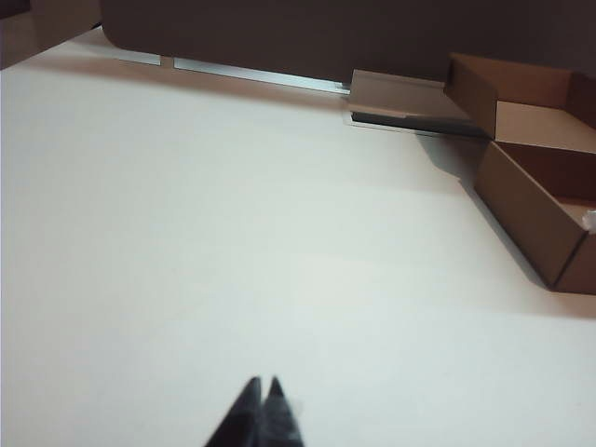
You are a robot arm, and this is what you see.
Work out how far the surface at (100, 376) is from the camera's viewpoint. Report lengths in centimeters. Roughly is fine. 24 cm
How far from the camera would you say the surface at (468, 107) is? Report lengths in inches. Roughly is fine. 22 in
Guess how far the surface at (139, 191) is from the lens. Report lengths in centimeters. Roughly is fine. 40 cm
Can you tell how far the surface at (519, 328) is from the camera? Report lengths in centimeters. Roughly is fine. 32 cm
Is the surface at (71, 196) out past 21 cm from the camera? yes
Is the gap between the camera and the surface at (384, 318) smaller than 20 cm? no
